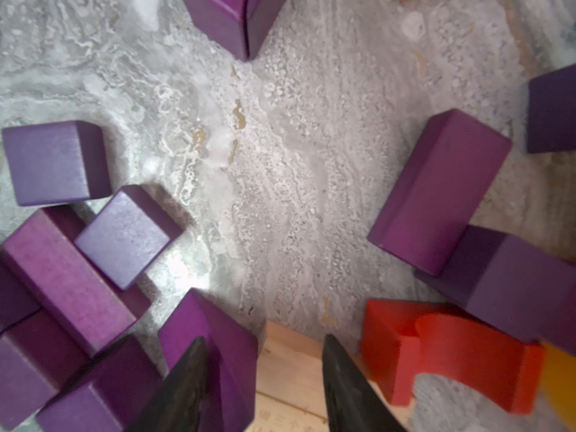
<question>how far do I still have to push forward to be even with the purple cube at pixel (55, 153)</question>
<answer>3.1 cm</answer>
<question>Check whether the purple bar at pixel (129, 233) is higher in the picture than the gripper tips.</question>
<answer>yep</answer>
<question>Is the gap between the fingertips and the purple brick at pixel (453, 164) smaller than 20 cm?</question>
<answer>yep</answer>
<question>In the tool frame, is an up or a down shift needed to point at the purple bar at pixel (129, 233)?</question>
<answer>up</answer>
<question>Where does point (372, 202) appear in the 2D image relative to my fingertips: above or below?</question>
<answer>above</answer>
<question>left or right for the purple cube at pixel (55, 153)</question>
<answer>left</answer>
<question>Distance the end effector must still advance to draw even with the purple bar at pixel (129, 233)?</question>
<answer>2.2 cm</answer>
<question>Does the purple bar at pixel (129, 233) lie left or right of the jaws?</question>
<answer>left</answer>
